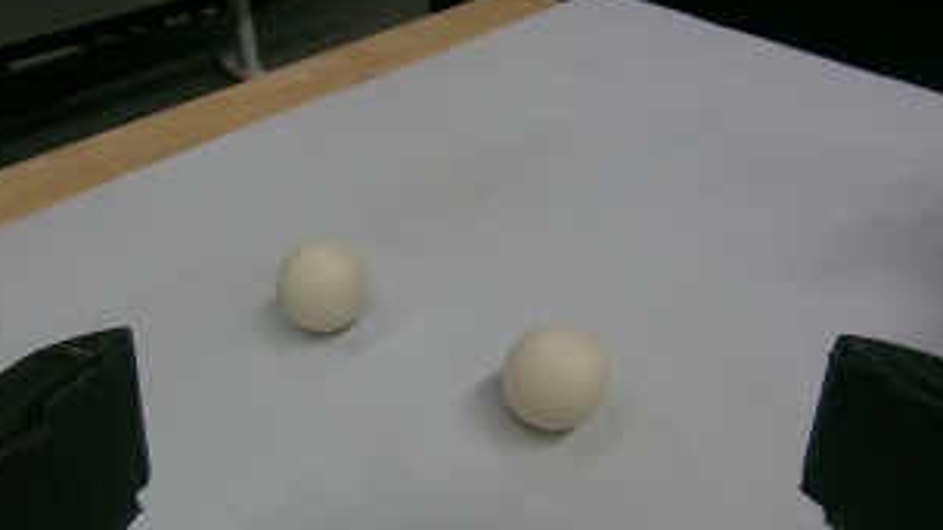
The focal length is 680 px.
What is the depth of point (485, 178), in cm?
39.6
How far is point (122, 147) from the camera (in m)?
0.463
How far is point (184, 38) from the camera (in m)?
2.107
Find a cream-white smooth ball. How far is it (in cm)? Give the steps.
Location: (556, 370)
Opposite edges: (504, 378), (606, 378)
Apparent span = 606 - 504 = 102 px
Real span ≈ 3.7 cm
Depth = focal length · real span / apparent span = 680 · 3.7 / 102 = 24.7 cm
